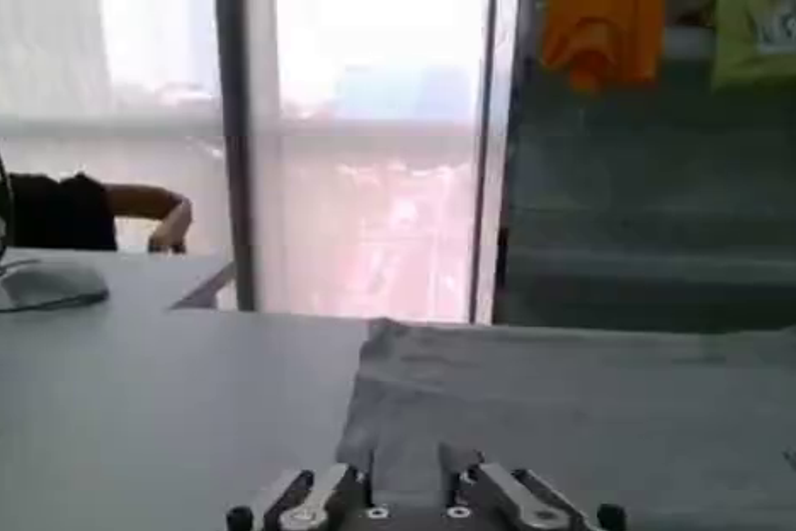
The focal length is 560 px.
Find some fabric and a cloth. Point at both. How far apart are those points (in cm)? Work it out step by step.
Fabric: at (783, 38), depth ≈ 84.3 cm
Cloth: at (601, 33), depth ≈ 85.7 cm
Difference across the image ≈ 27.0 cm
Depth difference = 85.7 - 84.3 = 1.4 cm
Total distance = √(difference across the image² + depth difference²) = √(27.0² + 1.4²) = 27.0 cm
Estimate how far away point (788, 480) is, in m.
0.30
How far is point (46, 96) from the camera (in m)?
1.66
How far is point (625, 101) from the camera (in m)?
1.23
